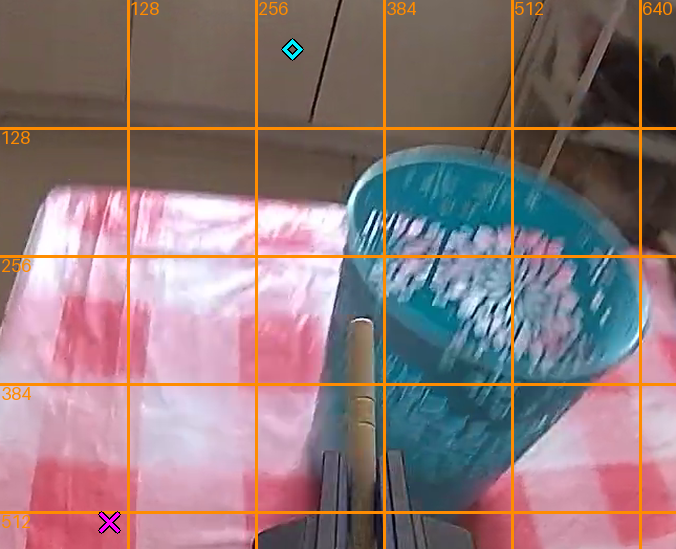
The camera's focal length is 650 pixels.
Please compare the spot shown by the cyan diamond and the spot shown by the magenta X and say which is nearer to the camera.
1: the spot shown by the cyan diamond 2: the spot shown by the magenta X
2
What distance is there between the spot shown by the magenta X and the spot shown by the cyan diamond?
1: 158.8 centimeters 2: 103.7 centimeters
2
